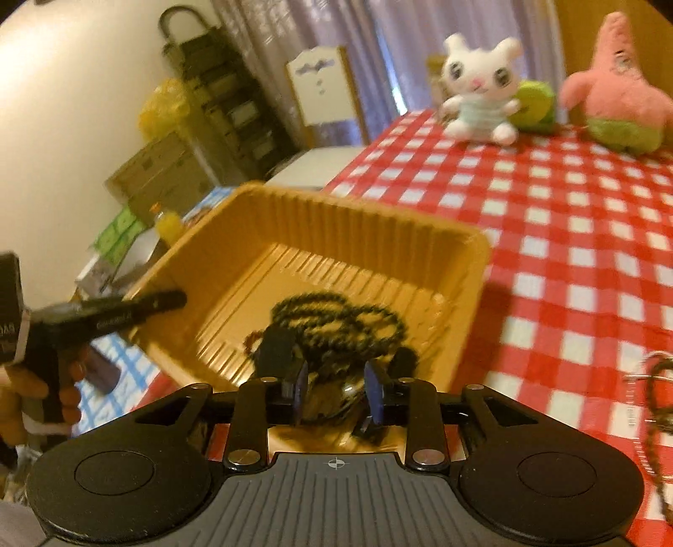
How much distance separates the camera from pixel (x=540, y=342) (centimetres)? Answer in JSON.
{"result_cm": 21.1}

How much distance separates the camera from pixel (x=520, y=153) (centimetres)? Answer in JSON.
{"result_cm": 39.1}

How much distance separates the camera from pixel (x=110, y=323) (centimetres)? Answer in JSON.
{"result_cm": 19.2}

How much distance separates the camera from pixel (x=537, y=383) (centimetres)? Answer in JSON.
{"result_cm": 19.1}

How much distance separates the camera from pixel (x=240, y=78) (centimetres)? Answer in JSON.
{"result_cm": 173.5}

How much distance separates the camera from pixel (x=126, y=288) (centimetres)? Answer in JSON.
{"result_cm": 98.1}

